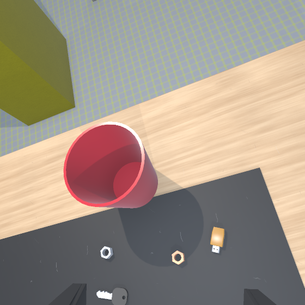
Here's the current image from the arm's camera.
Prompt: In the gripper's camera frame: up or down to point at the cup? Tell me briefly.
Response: Up, in its own frame.

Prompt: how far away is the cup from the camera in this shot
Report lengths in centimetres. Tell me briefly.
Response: 36.6 cm from the camera.

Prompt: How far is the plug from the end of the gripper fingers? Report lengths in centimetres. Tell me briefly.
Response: It measures 20.2 cm.

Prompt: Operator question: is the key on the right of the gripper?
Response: no

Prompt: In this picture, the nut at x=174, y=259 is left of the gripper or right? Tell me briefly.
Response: It's right for the nut at x=174, y=259.

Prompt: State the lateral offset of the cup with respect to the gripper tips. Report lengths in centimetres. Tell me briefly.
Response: 6.3 cm to the left, approximately.

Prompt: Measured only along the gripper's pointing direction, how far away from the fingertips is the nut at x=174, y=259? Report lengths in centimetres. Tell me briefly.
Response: Approx. 19.3 cm.

